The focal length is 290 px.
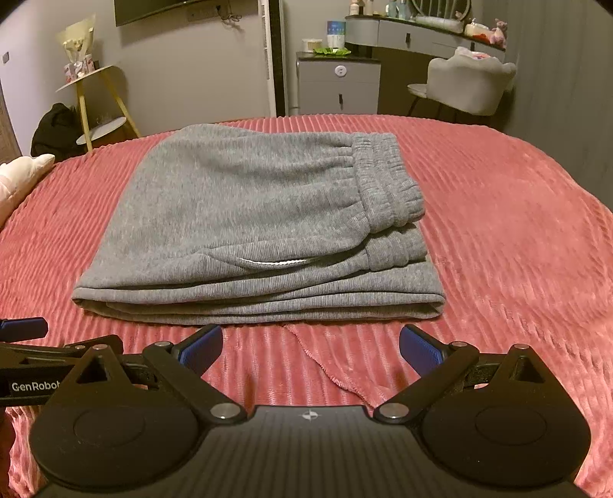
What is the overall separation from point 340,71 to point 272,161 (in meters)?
1.203

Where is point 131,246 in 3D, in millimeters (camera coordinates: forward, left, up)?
(236, 171, 15)

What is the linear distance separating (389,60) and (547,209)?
1.234 meters

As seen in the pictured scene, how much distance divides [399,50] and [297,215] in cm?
141.0

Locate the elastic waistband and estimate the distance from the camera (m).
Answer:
(387, 184), 0.224 m

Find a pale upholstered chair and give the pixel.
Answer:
(467, 84)

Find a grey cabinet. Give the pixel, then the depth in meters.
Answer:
(339, 86), 1.213 meters

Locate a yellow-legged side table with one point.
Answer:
[83, 112]

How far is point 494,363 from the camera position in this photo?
0.077 metres

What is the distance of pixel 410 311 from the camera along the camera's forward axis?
0.215 metres

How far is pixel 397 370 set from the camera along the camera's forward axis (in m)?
0.187

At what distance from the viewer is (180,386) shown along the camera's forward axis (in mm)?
65

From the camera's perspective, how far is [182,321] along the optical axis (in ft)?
0.705

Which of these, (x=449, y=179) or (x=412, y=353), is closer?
(x=412, y=353)

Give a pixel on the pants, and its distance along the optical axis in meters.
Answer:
[260,222], 0.245 meters

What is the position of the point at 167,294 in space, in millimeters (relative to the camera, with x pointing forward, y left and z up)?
(199, 110, -24)

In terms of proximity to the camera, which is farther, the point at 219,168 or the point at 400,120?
the point at 400,120

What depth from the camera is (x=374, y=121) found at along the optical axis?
0.548m

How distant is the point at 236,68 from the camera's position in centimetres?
145.7

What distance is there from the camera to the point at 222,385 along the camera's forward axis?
0.599ft

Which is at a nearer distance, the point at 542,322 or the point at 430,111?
the point at 542,322

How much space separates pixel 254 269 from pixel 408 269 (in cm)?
11.8
